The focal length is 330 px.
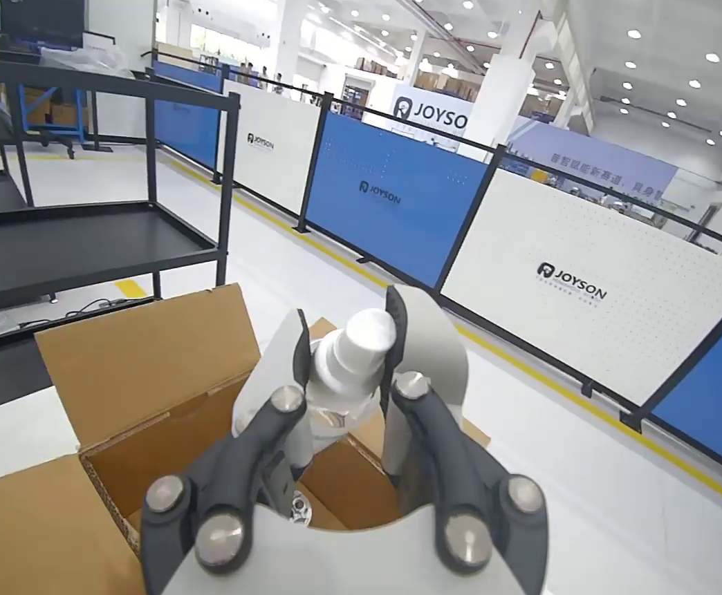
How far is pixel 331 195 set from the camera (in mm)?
2705

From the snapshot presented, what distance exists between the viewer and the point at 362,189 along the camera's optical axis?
2.54m

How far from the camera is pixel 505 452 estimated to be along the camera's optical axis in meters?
1.49

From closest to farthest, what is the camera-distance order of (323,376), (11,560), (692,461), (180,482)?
(180,482)
(323,376)
(11,560)
(692,461)

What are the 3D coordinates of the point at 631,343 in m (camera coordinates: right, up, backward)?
(1.570, -0.279, -1.876)

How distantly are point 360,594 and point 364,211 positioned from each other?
8.578 ft

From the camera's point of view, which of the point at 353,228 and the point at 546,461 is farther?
the point at 353,228

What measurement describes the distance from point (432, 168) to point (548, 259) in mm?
938

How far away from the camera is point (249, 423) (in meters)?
0.08

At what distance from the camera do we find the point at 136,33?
2.77m

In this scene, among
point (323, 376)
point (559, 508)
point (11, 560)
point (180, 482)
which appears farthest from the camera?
point (559, 508)

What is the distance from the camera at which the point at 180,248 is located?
75.5 centimetres

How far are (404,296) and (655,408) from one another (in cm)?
255.3

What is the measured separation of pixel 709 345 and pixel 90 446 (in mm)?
2516

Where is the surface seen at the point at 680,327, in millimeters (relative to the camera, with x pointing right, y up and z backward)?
(1740, -170, -1728)

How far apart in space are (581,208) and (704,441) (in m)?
1.51

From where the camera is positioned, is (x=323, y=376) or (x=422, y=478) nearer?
(x=422, y=478)

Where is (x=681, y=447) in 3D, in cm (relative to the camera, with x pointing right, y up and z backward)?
(186.7, -88.0, -182.0)

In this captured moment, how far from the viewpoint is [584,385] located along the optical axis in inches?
80.09

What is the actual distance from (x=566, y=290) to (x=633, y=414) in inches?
32.92

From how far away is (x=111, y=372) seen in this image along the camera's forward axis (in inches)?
12.97

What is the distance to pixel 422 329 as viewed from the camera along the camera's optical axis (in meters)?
0.09

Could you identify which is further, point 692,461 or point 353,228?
point 353,228
